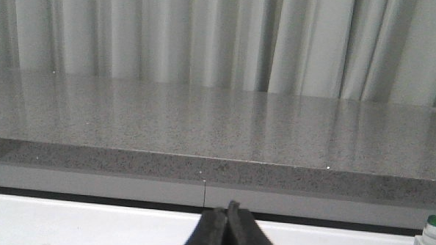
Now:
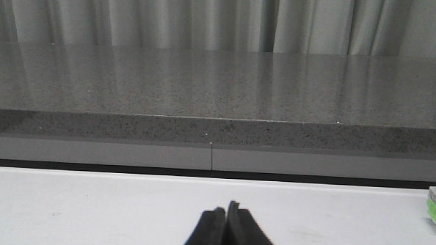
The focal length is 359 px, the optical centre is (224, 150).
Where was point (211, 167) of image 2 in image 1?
[204, 204]
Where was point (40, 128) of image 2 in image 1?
[37, 158]
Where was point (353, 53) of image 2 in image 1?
[344, 98]
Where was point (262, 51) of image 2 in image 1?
[257, 91]
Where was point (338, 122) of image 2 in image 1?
[328, 168]
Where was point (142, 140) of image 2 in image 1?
[137, 175]
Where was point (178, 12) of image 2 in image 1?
[178, 49]
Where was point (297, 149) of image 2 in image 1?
[288, 191]
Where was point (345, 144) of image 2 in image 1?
[334, 189]
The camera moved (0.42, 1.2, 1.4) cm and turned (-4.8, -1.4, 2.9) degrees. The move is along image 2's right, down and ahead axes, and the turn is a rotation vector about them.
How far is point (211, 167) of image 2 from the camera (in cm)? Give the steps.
Match in image 1: (204, 204)
Lens distortion: small
Corrected for the turn = (204, 204) rotated by (4.8, 1.4, -2.9) degrees = (215, 174)
Parallax in y = 174 - 167 = 7 px, too small to triangulate
Depth by eye ≈ 55.2 cm
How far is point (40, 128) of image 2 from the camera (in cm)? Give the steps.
Match in image 1: (37, 158)
Lens distortion: small
Corrected for the turn = (37, 158) rotated by (4.8, 1.4, -2.9) degrees = (48, 137)
Parallax in y = 137 - 128 = 9 px, too small to triangulate
Depth by eye ≈ 53.4 cm
